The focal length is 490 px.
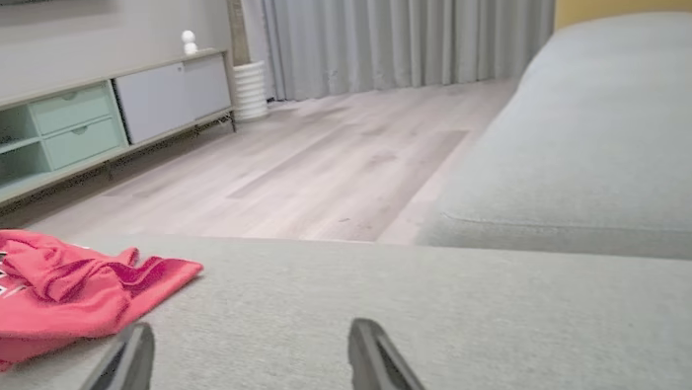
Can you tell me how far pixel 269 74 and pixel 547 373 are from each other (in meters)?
4.14

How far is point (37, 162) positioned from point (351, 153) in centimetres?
140.0

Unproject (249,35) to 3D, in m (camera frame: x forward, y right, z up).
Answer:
(3.845, -0.731, 1.173)

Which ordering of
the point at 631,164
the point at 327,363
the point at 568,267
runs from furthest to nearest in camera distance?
1. the point at 631,164
2. the point at 568,267
3. the point at 327,363

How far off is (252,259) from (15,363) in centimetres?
21.6

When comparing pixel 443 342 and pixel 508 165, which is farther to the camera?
pixel 508 165

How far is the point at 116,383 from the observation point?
78mm

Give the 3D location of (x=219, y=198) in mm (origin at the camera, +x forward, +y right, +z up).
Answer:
(1897, -491, -9)

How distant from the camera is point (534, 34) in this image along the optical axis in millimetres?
3489

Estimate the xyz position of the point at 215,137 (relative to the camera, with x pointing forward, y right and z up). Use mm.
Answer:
(3118, -821, 366)

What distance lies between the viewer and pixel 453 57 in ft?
12.11

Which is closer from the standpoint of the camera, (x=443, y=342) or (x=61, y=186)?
(x=443, y=342)

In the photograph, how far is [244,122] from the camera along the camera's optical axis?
345.4cm

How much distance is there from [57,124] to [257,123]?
1521 millimetres

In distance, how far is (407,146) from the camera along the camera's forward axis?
227.6 centimetres

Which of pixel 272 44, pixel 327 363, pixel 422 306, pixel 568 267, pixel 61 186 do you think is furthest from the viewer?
pixel 272 44

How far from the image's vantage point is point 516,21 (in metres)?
3.51

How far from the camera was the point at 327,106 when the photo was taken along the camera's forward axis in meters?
3.65

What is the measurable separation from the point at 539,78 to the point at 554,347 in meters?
1.11

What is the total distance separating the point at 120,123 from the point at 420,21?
7.234 ft

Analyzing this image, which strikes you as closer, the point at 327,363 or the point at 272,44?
the point at 327,363

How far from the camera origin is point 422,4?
366.2 cm

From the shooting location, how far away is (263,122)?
10.983ft
